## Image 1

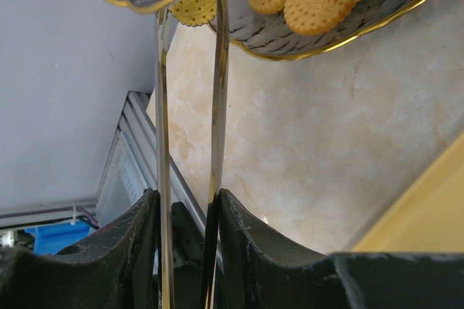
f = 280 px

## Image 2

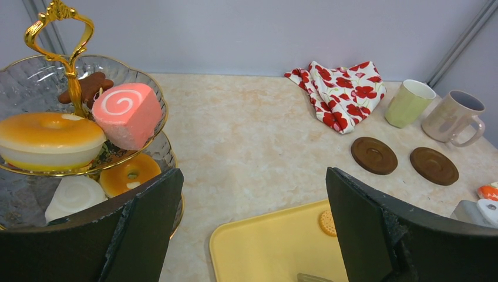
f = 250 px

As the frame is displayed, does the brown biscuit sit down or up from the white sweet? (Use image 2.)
up
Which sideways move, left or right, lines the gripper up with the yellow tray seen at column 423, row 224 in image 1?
right
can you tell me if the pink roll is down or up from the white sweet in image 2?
up
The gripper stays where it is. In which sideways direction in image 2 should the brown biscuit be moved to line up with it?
right
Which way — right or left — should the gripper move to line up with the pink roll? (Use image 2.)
left
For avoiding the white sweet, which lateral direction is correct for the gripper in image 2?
right
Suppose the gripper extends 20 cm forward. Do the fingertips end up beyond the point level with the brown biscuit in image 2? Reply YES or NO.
YES
